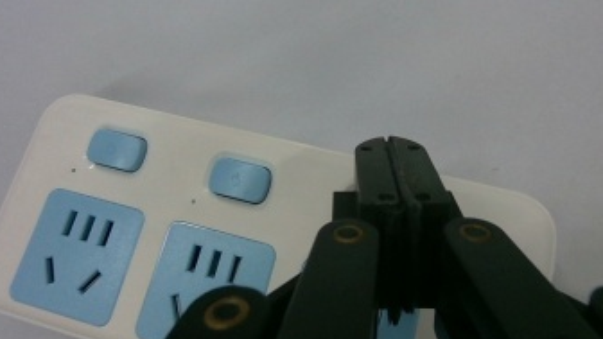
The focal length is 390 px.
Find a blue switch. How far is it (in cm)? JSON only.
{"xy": [115, 151], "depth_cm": 12.1}
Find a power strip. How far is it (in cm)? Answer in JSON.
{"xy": [164, 207], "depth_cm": 11.7}
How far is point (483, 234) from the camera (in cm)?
7.1
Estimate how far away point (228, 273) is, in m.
0.111
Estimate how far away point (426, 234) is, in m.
0.076
